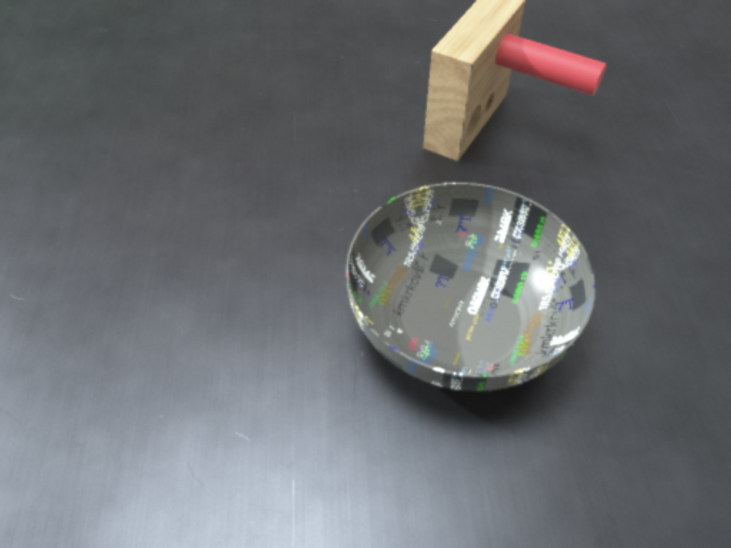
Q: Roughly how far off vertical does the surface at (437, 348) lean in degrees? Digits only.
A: 90
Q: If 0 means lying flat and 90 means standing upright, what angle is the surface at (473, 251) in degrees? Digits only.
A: 33
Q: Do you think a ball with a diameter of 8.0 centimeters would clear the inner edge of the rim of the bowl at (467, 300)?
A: Yep
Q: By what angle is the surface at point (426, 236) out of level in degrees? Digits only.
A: 43
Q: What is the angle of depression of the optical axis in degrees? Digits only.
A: 52
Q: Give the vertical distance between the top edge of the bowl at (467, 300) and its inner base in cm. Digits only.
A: 4.0
